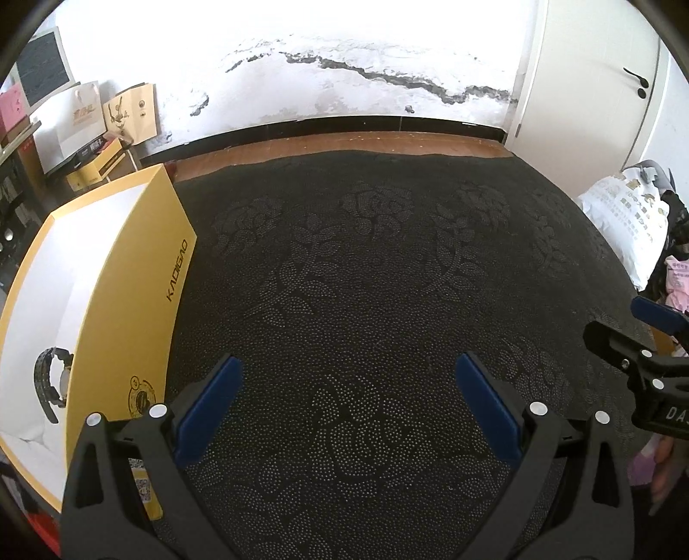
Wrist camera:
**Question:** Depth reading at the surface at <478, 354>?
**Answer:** ~20.4 cm.

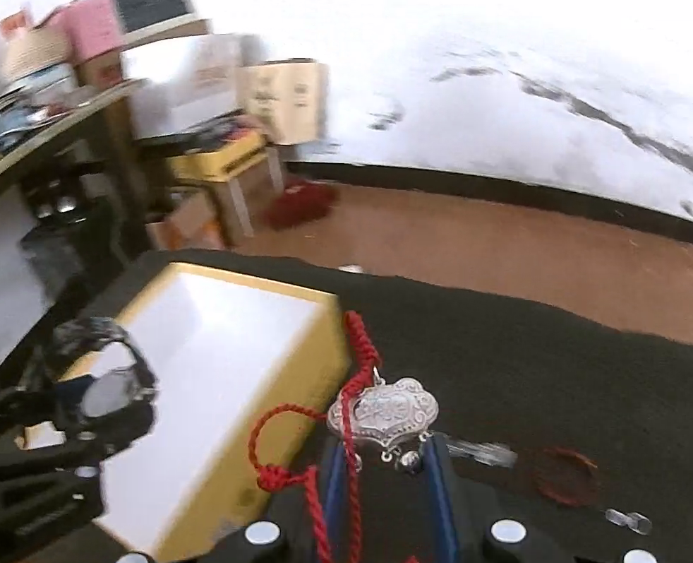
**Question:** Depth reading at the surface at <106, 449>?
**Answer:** ~15.6 cm.

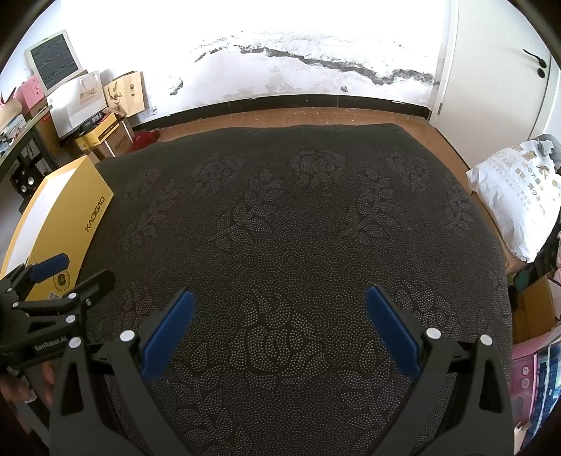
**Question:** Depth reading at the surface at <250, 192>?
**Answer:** ~29.5 cm.

